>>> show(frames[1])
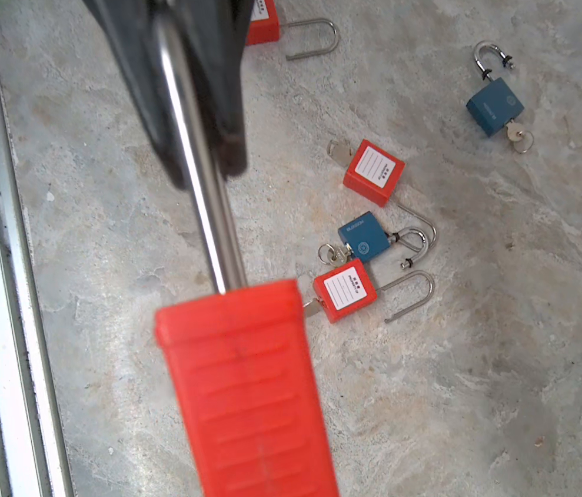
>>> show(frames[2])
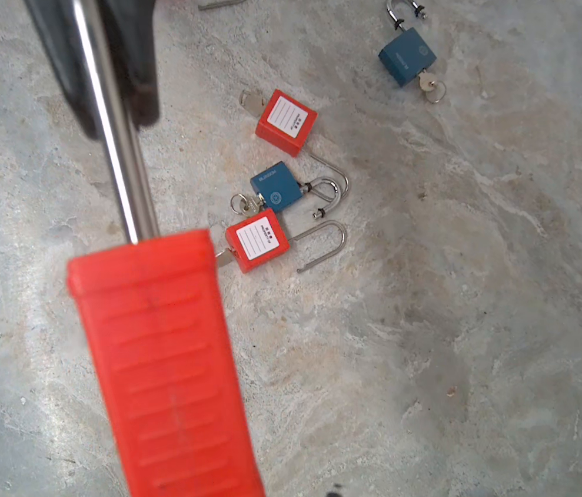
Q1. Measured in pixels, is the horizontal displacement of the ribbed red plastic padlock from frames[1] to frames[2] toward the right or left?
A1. Left.

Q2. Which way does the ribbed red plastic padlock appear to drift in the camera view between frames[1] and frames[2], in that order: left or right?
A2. Left.

